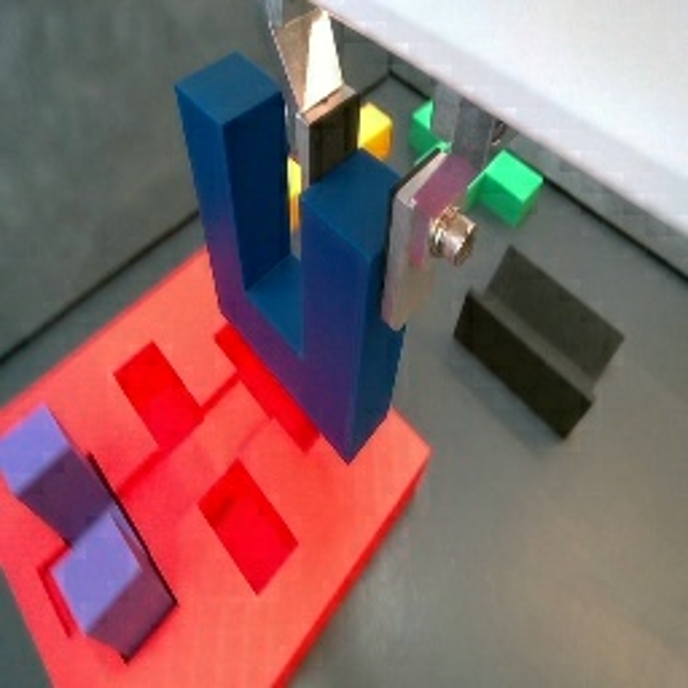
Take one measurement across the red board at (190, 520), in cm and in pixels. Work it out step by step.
Physical size: about 23.9 cm
Edge pixels: (33, 387), (318, 628)
Size in pixels = sqrt((318 - 33)^2 + (628 - 387)^2) = 373 px
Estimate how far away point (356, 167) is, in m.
0.149
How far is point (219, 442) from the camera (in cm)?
30.0
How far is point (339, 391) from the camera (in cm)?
17.9
